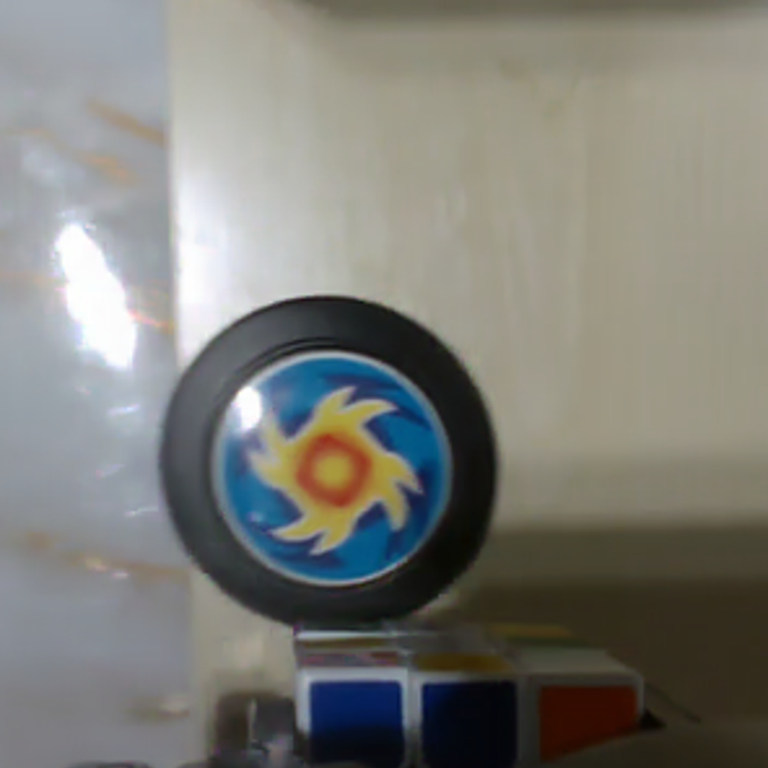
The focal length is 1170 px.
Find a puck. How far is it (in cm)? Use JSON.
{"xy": [325, 434], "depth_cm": 24.8}
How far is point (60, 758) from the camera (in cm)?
41.3
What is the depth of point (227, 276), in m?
0.276
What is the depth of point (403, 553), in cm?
24.9
